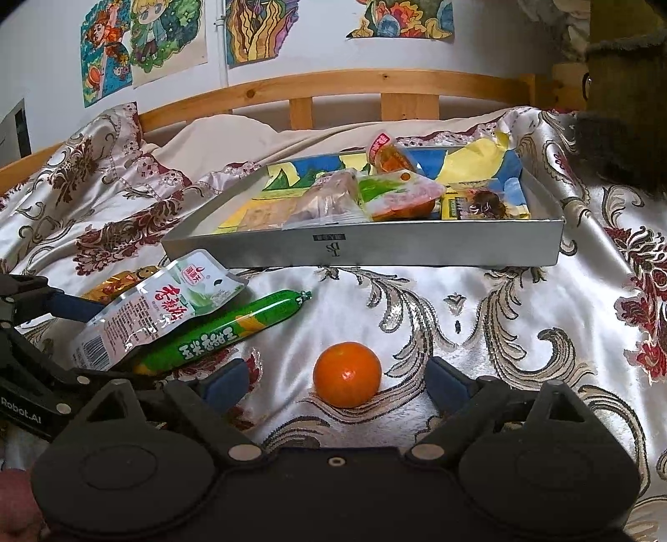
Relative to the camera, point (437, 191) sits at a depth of 25.6 cm.
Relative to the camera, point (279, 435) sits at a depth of 13.2 cm.
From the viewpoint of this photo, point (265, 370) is 17.0 cm away.
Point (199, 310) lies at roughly 19.8 cm from the camera.
